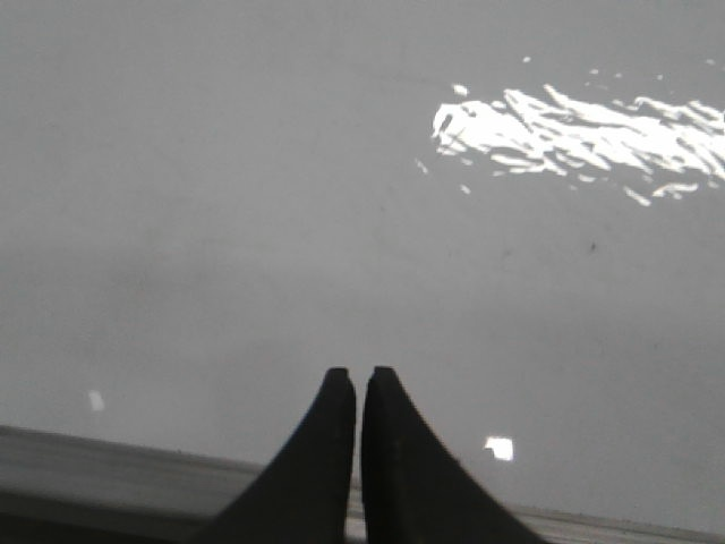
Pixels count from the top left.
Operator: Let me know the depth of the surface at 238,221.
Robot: 20.0 centimetres.
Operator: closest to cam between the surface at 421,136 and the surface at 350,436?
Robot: The surface at 350,436.
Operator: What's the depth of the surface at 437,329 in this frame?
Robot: 19.5 centimetres.
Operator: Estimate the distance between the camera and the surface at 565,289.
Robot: 19.8 centimetres.
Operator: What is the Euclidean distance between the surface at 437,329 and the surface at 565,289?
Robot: 4.8 centimetres.
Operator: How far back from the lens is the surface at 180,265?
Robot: 19.7 centimetres.
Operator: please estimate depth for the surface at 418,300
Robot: 19.6 centimetres.
